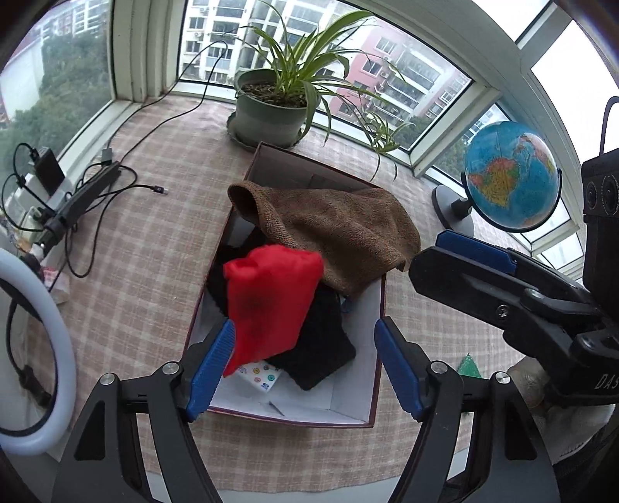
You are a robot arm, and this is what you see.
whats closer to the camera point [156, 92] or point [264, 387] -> Going with point [264, 387].
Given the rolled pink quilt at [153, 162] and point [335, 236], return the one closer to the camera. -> There isn't a rolled pink quilt in this view.
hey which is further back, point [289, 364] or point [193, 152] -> Point [193, 152] is the more distant one.
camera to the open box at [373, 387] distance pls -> Its depth is about 20.3 cm.
